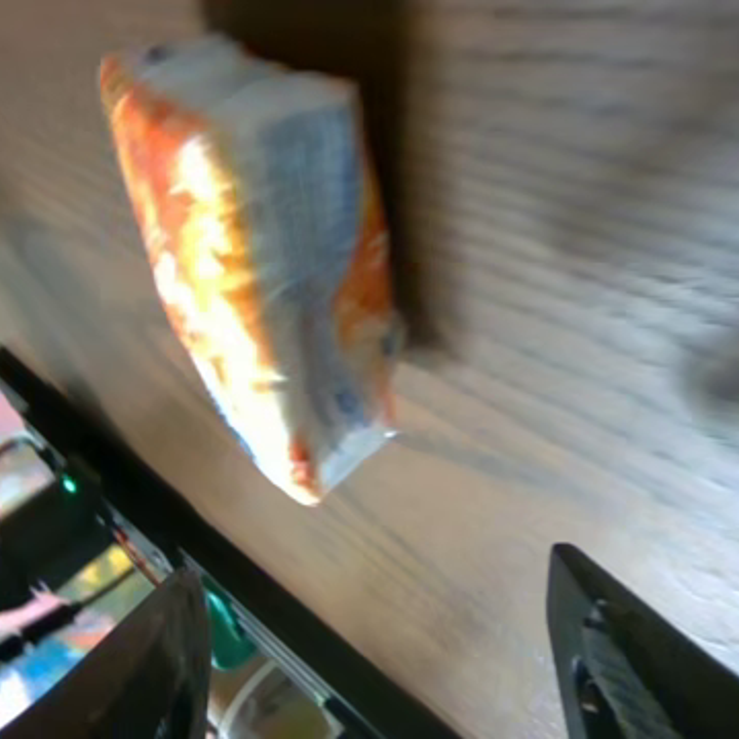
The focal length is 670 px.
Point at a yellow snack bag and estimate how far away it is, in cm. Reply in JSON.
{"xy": [247, 171], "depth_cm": 8.4}
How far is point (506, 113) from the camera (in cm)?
8.9
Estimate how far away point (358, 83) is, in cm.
10.5
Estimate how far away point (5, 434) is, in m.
1.001
